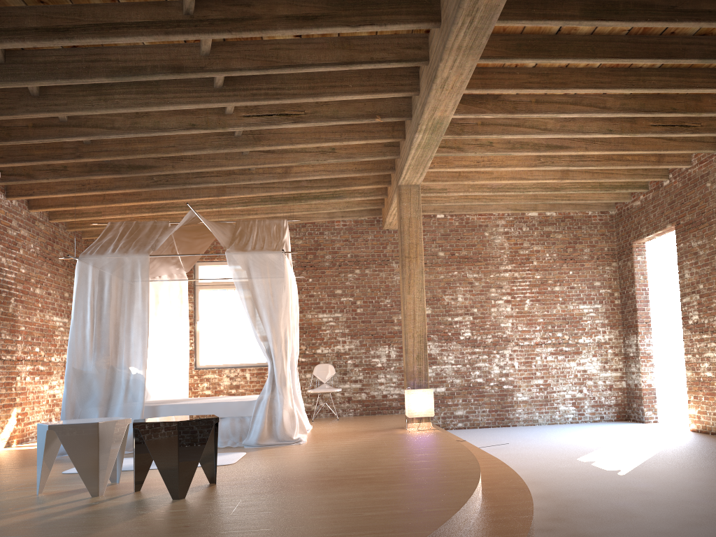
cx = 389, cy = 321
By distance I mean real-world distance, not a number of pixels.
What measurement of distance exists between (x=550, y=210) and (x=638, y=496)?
6914 mm

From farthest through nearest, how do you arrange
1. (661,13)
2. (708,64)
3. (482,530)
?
(708,64)
(661,13)
(482,530)

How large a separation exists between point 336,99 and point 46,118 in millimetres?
2909

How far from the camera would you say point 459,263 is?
34.9 feet

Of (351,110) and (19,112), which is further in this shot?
(351,110)

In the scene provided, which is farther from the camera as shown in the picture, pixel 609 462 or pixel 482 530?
pixel 609 462

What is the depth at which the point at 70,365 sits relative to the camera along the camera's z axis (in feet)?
21.2

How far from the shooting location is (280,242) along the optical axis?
714cm

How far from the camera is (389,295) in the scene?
1047 cm

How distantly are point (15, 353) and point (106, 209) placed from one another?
241 cm

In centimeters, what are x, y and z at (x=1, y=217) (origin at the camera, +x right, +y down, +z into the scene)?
(-478, -129, 761)

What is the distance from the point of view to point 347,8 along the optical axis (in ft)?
15.2

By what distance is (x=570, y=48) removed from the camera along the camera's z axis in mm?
5402

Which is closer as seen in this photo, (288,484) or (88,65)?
(288,484)

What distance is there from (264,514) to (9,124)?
16.7 feet

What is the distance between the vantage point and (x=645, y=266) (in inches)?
406

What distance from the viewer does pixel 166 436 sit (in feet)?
12.8

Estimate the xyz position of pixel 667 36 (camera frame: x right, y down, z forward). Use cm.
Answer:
(247, -255, 549)

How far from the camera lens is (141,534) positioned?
302 cm

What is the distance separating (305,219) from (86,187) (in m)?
3.55

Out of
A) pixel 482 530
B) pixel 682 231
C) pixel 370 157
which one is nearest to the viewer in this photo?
pixel 482 530

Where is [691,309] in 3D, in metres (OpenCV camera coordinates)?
(4.27, -0.18, 8.68)

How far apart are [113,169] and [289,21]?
3.71m
